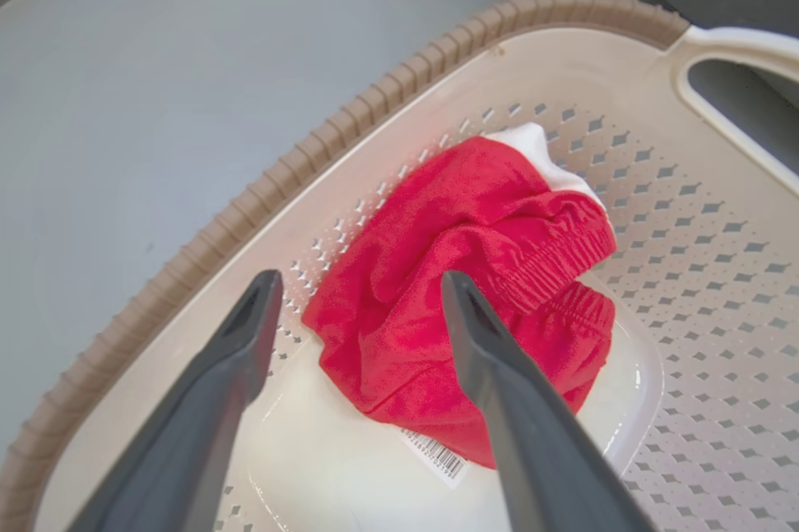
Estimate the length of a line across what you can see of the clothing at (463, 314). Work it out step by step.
Actual size: about 14.0 cm
Edges: (354, 404), (601, 204)
Apparent size = sqrt((601 - 354)^2 + (404 - 204)^2) = 318 px
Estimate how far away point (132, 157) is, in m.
0.291
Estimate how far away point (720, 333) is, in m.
0.189
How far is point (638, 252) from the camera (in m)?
0.201
